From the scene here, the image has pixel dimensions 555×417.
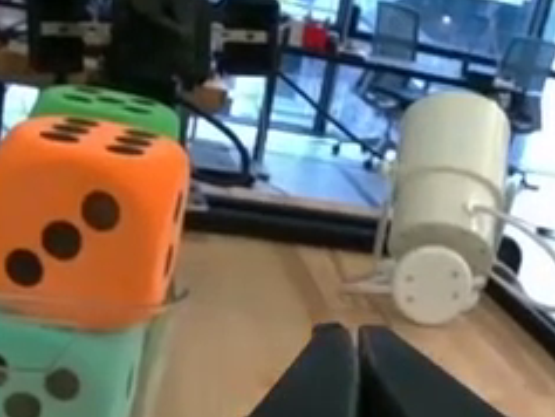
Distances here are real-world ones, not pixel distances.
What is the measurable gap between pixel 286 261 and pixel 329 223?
0.344 feet

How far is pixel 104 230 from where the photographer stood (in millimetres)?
312

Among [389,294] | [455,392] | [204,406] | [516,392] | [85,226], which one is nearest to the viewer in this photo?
[455,392]

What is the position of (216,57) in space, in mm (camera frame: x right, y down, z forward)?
(-47, -117, 602)

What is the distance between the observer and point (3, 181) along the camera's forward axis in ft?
1.023

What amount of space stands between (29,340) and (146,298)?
0.166ft

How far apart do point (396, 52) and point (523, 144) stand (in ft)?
3.330

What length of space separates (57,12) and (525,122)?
4657 mm

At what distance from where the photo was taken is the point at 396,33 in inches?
183.23

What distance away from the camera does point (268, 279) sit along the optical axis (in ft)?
2.235

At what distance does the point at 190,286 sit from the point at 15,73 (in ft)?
4.030

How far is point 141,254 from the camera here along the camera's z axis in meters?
0.315

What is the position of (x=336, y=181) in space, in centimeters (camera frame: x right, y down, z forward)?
(33.0, -14.8, 433.2)

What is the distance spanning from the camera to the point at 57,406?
328 millimetres

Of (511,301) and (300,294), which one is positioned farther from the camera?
(511,301)

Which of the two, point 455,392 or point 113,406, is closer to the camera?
point 455,392

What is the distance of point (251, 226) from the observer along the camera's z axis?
0.782m

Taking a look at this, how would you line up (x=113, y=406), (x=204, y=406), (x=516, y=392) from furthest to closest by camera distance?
1. (x=516, y=392)
2. (x=204, y=406)
3. (x=113, y=406)

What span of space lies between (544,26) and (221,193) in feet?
14.536

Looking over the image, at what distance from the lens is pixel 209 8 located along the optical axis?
573 mm

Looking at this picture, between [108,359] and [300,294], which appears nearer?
[108,359]

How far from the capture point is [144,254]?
0.315 metres

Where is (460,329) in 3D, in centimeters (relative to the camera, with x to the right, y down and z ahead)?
(15.7, 10.4, 65.1)
